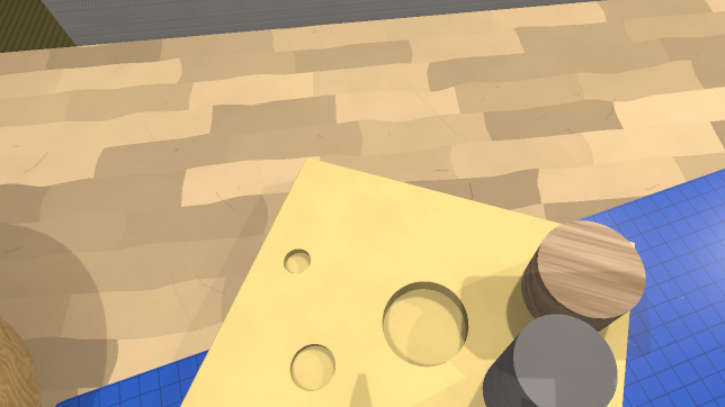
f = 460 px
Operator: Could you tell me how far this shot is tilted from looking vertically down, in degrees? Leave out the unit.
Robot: 31
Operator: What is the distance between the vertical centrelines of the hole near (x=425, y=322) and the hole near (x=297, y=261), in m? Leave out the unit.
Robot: 0.07
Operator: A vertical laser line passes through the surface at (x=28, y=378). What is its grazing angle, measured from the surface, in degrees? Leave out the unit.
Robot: 14
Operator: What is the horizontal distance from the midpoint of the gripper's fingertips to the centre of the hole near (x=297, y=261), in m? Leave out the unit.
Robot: 0.10
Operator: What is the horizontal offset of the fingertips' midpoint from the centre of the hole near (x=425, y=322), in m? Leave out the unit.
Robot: 0.05
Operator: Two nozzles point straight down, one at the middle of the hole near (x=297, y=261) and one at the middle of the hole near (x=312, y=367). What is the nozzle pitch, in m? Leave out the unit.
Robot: 0.05
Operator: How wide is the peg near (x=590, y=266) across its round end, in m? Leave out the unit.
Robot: 0.05
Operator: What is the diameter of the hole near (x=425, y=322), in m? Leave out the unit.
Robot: 0.04
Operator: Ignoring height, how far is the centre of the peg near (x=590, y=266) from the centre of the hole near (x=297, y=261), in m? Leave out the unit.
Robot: 0.14
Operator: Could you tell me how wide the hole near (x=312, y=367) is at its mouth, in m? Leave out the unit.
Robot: 0.02
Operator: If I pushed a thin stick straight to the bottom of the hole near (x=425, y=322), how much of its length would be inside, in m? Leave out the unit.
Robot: 0.01
